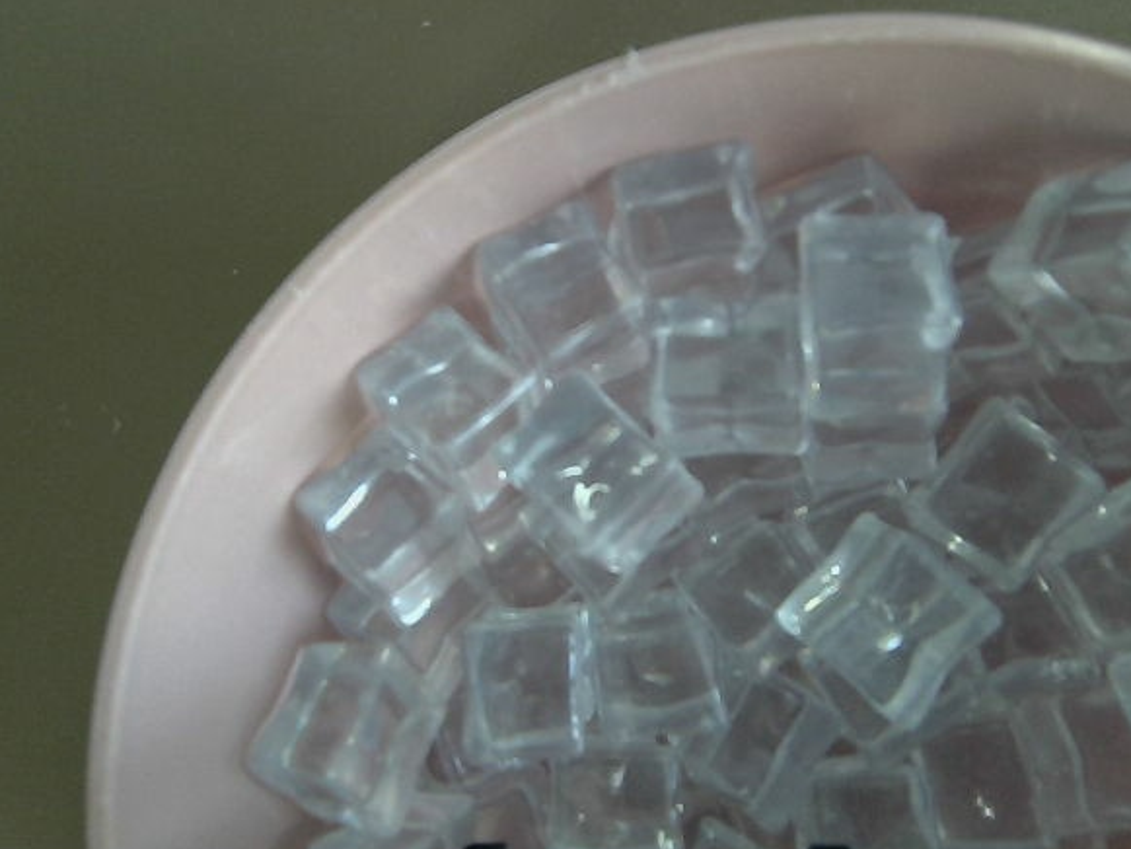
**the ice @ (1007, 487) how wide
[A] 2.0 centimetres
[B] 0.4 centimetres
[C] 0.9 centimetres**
[A]

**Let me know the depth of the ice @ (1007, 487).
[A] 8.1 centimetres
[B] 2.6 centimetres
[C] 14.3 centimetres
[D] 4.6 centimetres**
[C]

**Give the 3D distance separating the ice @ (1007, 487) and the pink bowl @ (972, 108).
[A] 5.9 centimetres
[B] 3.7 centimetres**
[A]

